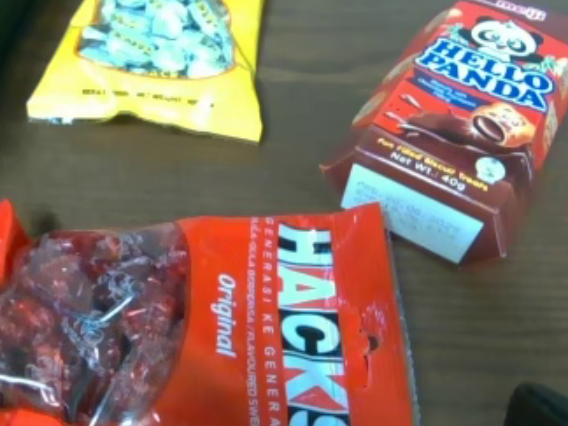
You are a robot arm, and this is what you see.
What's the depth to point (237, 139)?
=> ~0.277 m
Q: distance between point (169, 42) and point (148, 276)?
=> ~0.139 m
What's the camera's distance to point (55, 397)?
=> ~0.166 m
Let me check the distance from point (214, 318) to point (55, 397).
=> ~0.055 m
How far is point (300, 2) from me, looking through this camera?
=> ~0.349 m
